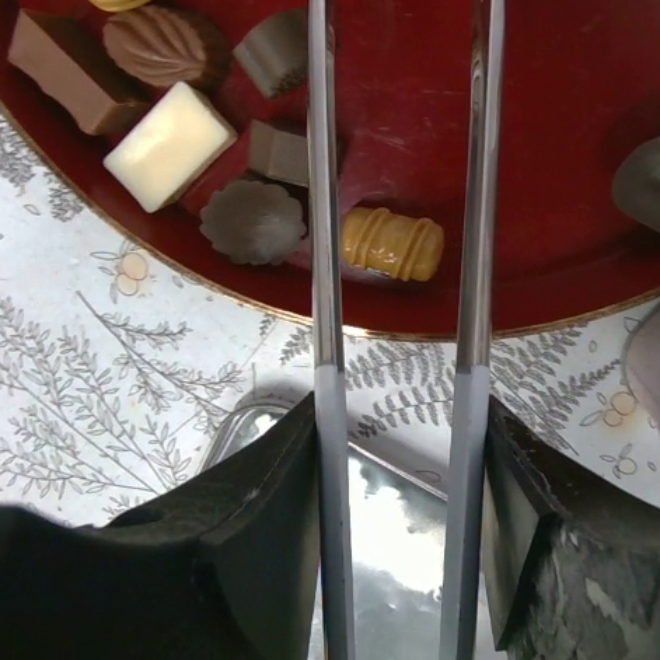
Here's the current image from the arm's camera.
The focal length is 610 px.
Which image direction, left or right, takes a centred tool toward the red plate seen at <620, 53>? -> right
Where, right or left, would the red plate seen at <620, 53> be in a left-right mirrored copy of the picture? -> left
